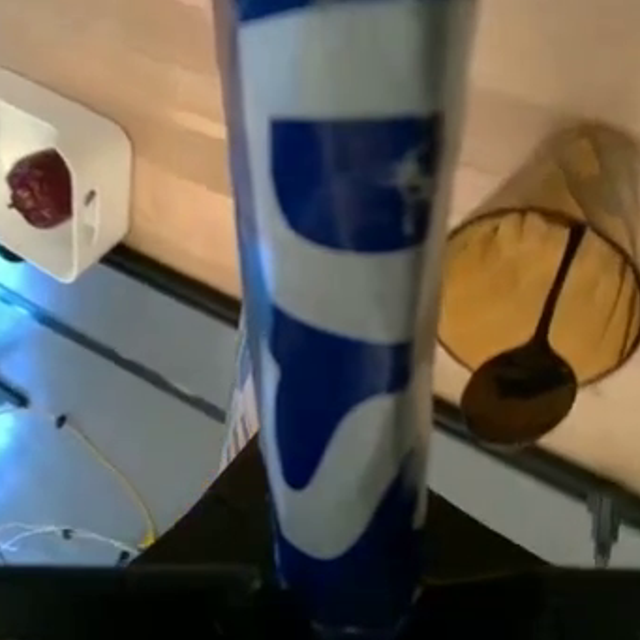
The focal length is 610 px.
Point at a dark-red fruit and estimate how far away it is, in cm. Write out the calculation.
Location: (38, 184)
Edge pixels: (35, 153), (45, 227)
Size in the image = √((45 - 35)² + (227 - 153)²) = 75 px
Actual size ≈ 6.5 cm
Distance = focal length · actual size / size in the image = 610 · 6.5 / 75 = 52.9 cm
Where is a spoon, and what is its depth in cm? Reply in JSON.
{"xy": [535, 355], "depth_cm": 27.3}
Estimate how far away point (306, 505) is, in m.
0.061
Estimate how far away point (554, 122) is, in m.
0.357
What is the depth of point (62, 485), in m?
3.243
